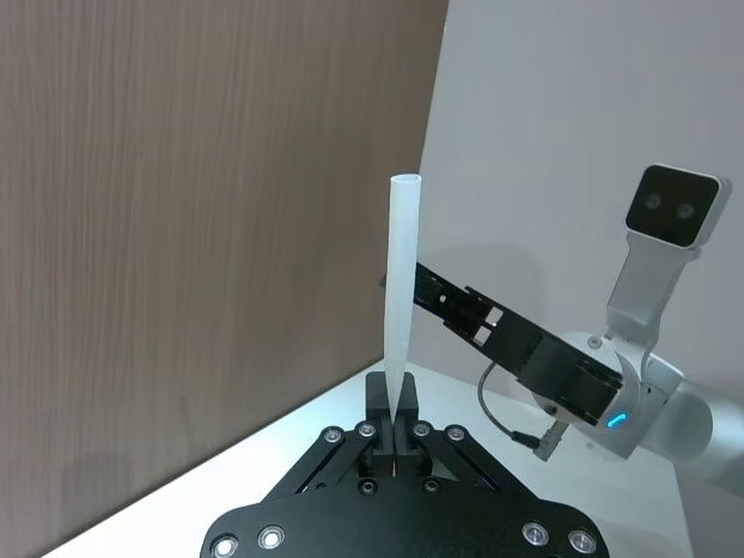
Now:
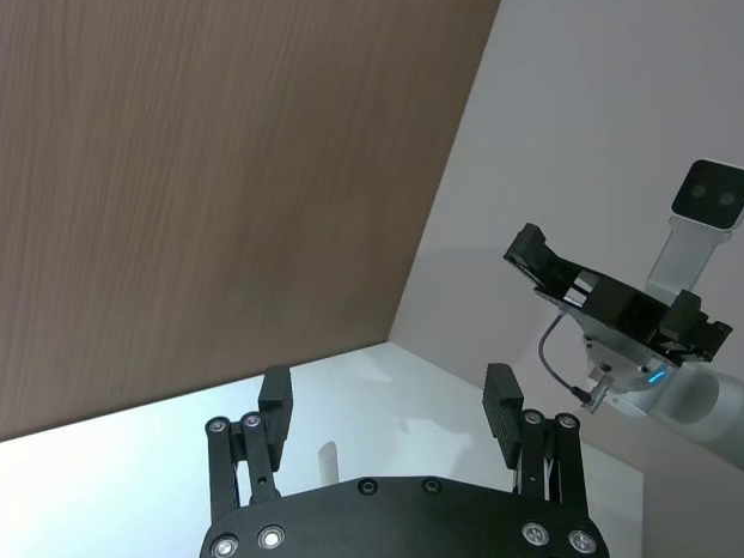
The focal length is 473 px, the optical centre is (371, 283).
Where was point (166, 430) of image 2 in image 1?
[173, 524]
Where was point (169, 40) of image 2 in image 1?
[97, 102]
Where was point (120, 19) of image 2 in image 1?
[33, 92]
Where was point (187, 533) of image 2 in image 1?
out of view
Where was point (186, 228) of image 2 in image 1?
[155, 302]
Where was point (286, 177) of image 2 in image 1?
[257, 220]
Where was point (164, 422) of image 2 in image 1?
[169, 514]
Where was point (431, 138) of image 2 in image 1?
[401, 142]
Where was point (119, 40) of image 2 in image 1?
[36, 115]
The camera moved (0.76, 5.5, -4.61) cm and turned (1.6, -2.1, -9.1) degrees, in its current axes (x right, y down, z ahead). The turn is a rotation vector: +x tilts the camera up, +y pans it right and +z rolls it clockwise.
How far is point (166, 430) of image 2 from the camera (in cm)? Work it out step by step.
Match in image 1: (173, 524)
Lens distortion: small
With the camera's turn undone = (173, 524) rotated by (-1.6, 2.1, 9.1) degrees = (154, 504)
Disparity in y = 504 − 430 = 74 px
Pixels from centre = 504 − 283 = 221 px
Depth = (focal length × move down − pixels from centre × move ahead) ÷ disparity = (473 × 5.5 − 221 × (-4.61)) ÷ 74 = (2601.5 − (-1018.81)) ÷ 74 = 3620.31 ÷ 74 = 48.9 cm
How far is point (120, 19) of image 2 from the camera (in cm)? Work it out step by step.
Match in image 1: (33, 92)
Lens distortion: small
With the camera's turn undone = (33, 92) rotated by (-1.6, 2.1, 9.1) degrees = (94, 64)
Disparity in y = 64 − 19 = 45 px
Pixels from centre = 64 − 283 = -219 px
Depth = (focal length × move down − pixels from centre × move ahead) ÷ disparity = (473 × 5.5 − (-219) × (-4.61)) ÷ 45 = (2601.5 − 1009.59) ÷ 45 = 1591.91 ÷ 45 = 35.4 cm
